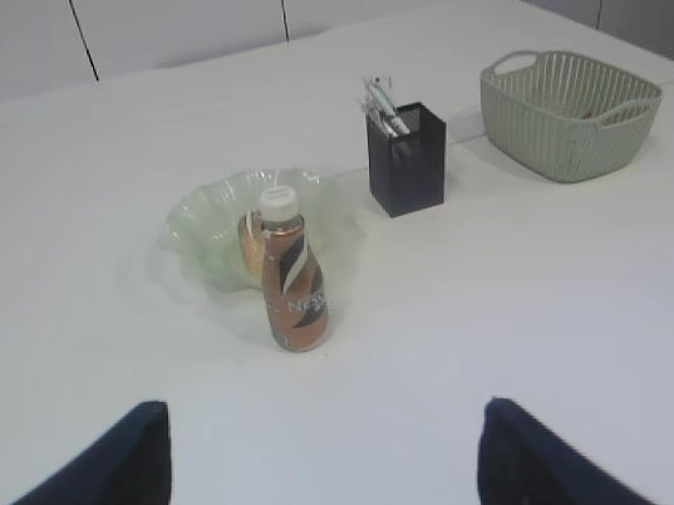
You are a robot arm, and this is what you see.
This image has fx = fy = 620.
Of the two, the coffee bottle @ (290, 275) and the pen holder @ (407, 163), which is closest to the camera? The coffee bottle.
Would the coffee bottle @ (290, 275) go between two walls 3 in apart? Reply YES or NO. YES.
